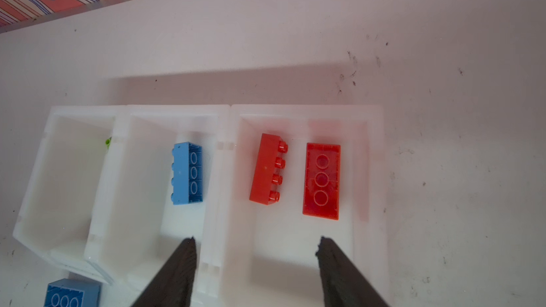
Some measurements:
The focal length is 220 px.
Sideways direction for the blue lego at <186, 152> to reach alignment with the gripper, in image terms: right.
The gripper lines up with the red lego at <267, 178> by moving to the right.
